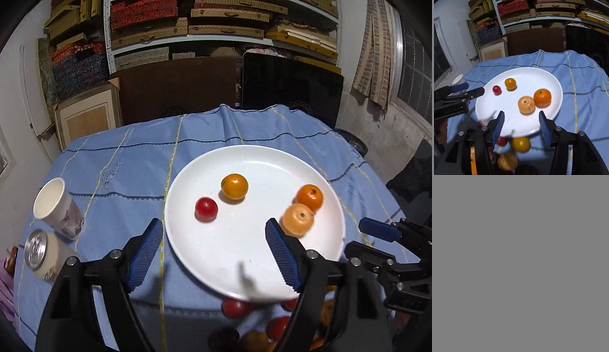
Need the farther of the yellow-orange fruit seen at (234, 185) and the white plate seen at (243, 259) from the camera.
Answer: The yellow-orange fruit.
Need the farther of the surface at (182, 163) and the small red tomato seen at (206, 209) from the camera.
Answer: The surface at (182, 163).
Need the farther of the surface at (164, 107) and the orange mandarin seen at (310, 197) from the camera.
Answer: The surface at (164, 107).
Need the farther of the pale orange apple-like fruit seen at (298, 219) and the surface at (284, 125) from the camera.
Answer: The surface at (284, 125).
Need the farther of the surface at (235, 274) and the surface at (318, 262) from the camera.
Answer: The surface at (235, 274).
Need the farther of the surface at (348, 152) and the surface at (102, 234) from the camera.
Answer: The surface at (348, 152).
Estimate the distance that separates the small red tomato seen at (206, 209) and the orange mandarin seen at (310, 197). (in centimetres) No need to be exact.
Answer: 14 cm.
